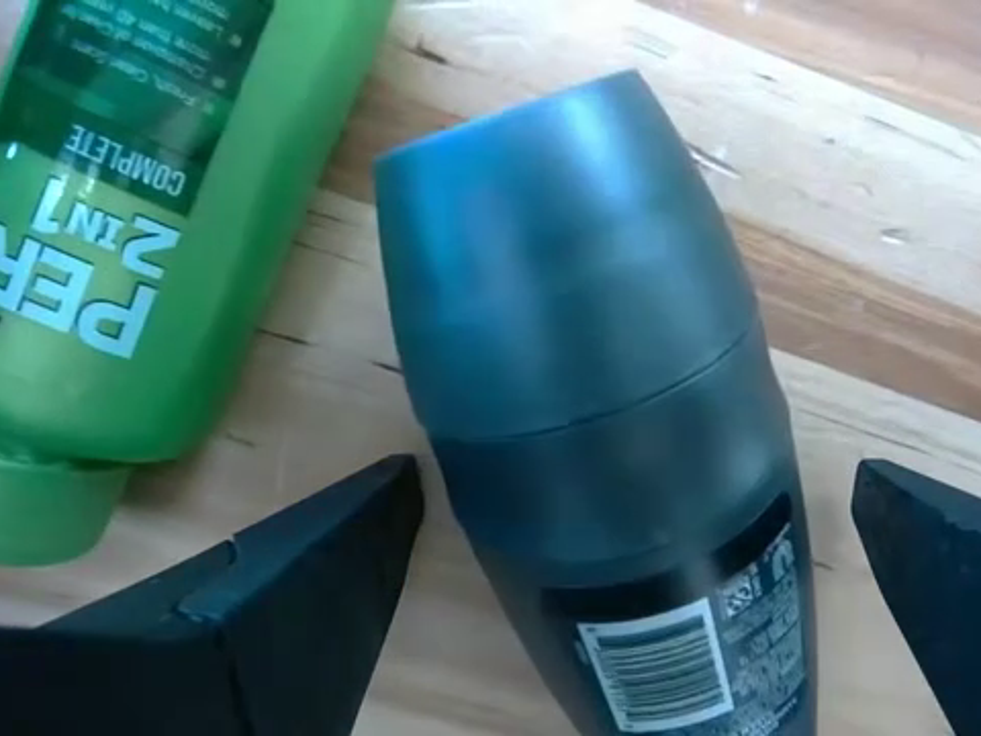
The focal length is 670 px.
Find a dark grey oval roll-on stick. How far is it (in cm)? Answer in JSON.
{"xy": [593, 381], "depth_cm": 7.0}
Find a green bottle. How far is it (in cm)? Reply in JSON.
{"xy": [170, 103], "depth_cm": 8.2}
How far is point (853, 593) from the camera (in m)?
0.12
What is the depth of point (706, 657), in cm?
8.2
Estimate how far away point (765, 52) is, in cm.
10.7
